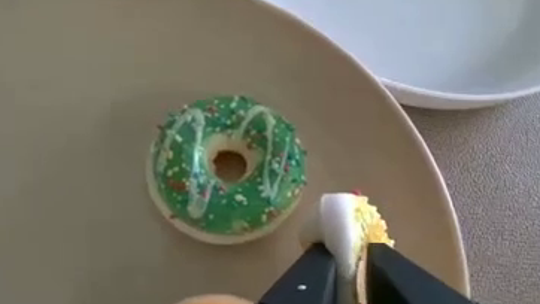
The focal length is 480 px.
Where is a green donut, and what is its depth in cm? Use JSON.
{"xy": [227, 166], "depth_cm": 15.8}
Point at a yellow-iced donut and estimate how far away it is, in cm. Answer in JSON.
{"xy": [352, 231], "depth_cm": 10.3}
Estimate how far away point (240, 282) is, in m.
0.154
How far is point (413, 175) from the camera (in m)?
0.156
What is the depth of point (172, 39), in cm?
17.5
